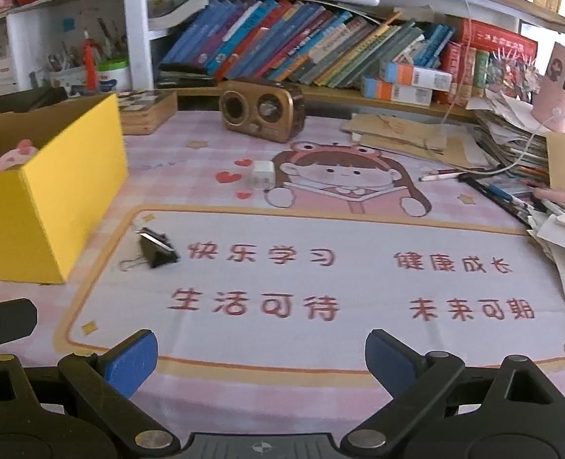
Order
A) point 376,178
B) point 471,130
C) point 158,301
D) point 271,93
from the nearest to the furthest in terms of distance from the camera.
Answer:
1. point 158,301
2. point 376,178
3. point 271,93
4. point 471,130

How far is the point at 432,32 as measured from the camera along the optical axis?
646 mm

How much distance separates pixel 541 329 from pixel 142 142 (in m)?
0.594

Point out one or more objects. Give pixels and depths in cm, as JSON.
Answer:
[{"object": "binder clip", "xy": [157, 249], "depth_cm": 30.4}, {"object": "counter", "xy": [273, 391], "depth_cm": 21.9}, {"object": "yellow box", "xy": [7, 217], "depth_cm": 23.3}]

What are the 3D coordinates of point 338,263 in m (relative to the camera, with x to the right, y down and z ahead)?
(0.051, 0.031, 0.327)

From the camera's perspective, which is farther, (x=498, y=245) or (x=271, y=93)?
(x=271, y=93)

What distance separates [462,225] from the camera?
393mm

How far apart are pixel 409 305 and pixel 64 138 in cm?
33.4

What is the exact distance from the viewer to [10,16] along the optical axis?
0.606 metres

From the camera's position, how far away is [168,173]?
1.503ft

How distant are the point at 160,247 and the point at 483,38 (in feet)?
2.564

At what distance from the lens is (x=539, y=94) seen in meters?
0.518

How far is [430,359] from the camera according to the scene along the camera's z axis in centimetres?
8.8

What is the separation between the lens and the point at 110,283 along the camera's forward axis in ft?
0.943

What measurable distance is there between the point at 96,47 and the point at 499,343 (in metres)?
1.040

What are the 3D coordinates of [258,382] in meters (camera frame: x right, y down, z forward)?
(-0.015, 0.100, 0.224)

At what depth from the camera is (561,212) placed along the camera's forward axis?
1.208 feet

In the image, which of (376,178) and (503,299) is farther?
(376,178)
